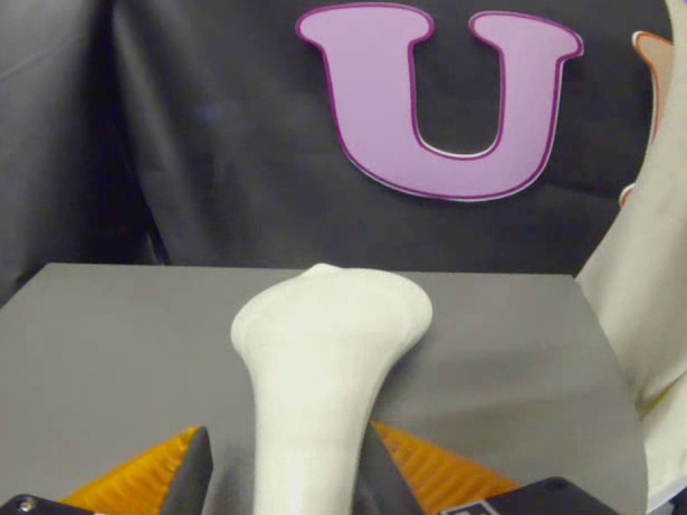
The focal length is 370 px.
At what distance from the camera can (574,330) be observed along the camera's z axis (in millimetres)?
223

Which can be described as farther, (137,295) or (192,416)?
(137,295)

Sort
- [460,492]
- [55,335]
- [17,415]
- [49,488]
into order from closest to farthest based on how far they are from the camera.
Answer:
[460,492] < [49,488] < [17,415] < [55,335]

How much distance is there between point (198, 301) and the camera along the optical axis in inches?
9.97

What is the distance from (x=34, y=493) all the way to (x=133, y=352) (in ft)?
0.43

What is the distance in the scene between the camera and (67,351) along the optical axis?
202 millimetres

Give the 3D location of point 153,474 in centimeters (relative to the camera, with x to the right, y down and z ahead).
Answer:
(-5.7, 7.8, 8.4)

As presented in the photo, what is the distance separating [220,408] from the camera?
17.4cm

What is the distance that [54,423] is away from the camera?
0.15 meters

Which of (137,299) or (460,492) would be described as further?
(137,299)

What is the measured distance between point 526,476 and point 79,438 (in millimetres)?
246

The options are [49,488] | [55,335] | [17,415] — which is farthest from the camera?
[55,335]

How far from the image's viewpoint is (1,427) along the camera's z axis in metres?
0.13

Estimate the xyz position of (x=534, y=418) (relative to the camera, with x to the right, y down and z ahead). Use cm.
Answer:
(11.1, 9.8, 16.6)

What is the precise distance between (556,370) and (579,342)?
3.8 cm

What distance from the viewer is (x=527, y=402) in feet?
0.58

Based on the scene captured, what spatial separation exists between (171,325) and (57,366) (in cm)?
9.6

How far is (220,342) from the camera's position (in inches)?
8.53

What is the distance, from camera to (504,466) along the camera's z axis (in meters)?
0.14

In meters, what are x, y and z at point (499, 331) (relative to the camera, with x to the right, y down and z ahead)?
(0.106, 0.053, 0.225)

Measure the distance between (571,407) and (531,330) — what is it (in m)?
0.07

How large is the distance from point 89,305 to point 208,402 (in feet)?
0.52

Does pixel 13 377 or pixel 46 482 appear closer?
pixel 46 482
